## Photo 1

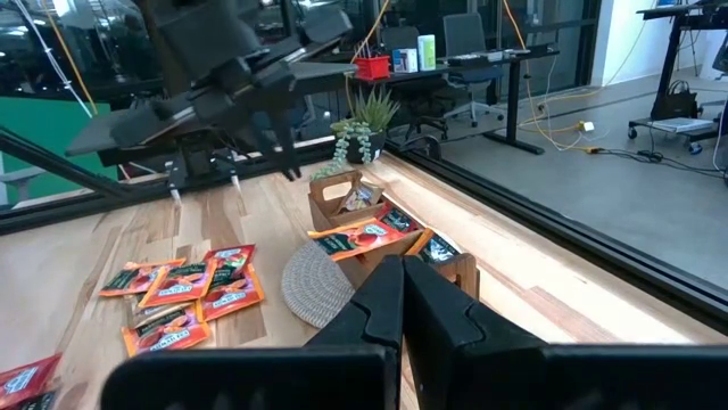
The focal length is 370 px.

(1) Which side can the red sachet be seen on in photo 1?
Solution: left
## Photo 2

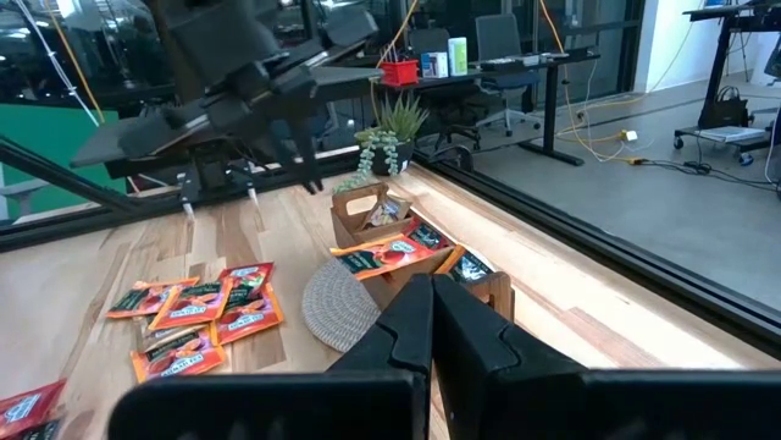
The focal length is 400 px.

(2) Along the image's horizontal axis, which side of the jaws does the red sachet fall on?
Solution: left
